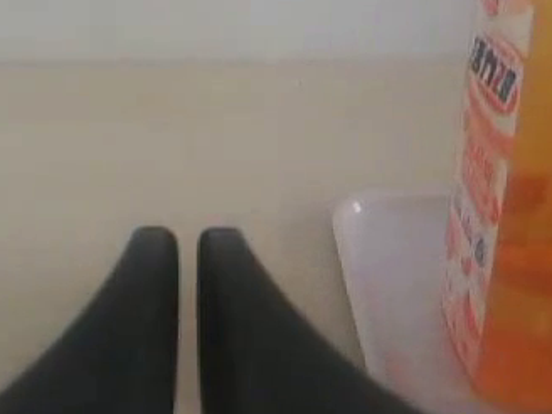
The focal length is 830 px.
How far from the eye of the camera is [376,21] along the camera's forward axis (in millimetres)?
666

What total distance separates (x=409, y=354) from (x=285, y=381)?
33.4 centimetres

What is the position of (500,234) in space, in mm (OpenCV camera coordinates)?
(82, 9, 322)

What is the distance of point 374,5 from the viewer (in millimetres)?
658

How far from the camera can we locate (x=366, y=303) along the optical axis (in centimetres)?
42.7

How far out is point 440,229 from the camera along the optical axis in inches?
18.85

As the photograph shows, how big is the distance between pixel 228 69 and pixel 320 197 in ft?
0.62

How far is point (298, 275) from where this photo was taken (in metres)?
0.44

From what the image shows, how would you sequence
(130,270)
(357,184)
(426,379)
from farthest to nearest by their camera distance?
(357,184)
(426,379)
(130,270)

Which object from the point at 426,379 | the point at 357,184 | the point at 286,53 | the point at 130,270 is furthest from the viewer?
the point at 286,53

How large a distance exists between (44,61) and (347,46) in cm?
24.9

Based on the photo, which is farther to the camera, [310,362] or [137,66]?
[137,66]

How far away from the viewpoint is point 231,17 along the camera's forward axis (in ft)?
2.15

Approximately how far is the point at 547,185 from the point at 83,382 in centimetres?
25.9

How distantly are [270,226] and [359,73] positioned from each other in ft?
0.70

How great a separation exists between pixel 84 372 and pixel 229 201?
42.2 cm

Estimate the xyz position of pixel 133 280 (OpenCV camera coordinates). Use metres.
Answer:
(-0.016, 0.008, 0.097)

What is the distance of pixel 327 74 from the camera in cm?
64.3

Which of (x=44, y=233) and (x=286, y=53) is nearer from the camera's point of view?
(x=44, y=233)

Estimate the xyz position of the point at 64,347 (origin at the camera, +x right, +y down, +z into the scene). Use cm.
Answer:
(-2.1, 1.4, 8.3)

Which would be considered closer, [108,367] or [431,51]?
[108,367]

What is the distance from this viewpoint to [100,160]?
0.53 metres

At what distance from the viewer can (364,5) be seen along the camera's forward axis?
2.157 feet
